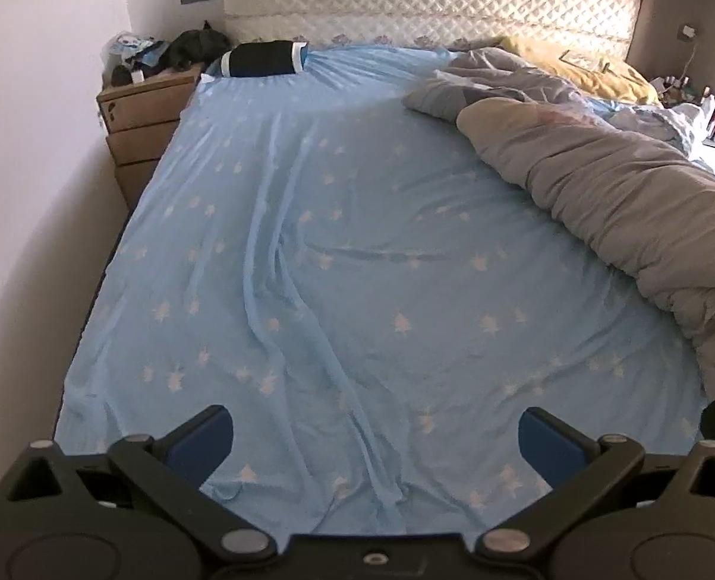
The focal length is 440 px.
- In three-dimensional space, how far apart are the wooden nightstand near (x=139, y=137) and the blue star-print sheet near (x=365, y=256)?
- approximately 1.16 metres
- Depth estimate for the blue star-print sheet near (x=365, y=256), please.
- approximately 0.74 metres
- Which lies at the greater depth: the surface at (x=629, y=409) or the surface at (x=699, y=19)?
- the surface at (x=699, y=19)
- From where this photo was taken, how far away is the wooden nightstand near (x=139, y=137)?
- approximately 1.41 metres
